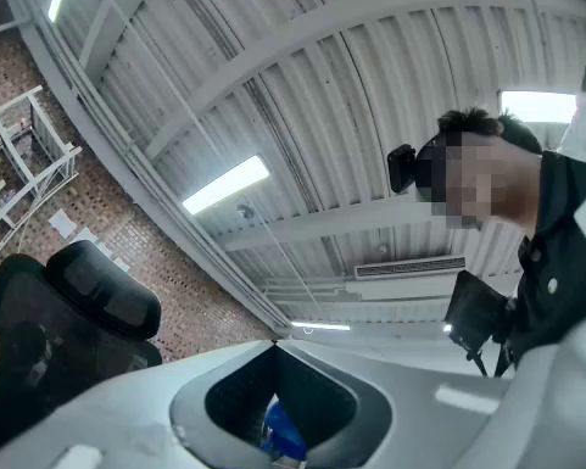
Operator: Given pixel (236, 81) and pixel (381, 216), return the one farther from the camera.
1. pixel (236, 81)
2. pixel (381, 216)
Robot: 2
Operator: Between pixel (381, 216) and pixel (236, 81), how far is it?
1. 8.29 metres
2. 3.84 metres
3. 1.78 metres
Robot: 3
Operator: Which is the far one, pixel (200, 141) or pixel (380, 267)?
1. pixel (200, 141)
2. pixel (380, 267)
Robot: 2
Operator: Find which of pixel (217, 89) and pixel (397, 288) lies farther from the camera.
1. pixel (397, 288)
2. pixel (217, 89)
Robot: 1
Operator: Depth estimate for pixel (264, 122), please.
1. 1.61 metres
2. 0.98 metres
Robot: 1
